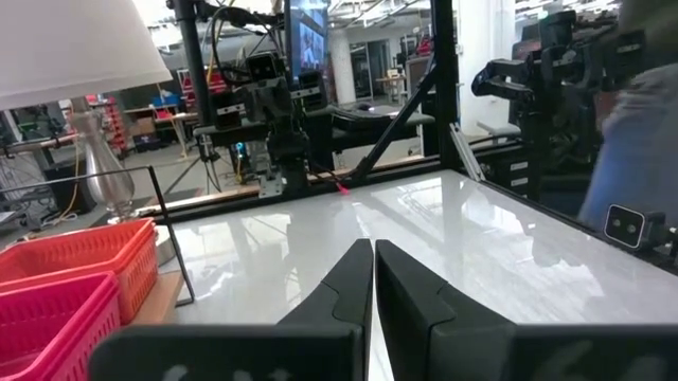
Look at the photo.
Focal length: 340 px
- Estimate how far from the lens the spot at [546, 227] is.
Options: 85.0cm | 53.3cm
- 53.3cm
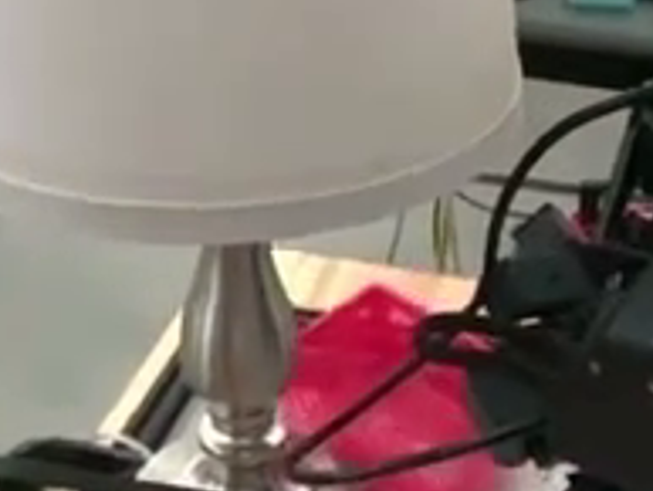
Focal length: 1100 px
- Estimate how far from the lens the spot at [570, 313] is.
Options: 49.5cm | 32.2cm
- 49.5cm
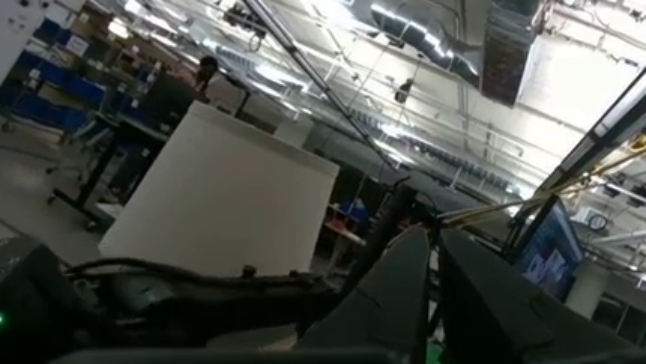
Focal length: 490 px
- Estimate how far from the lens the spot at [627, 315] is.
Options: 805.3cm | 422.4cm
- 422.4cm
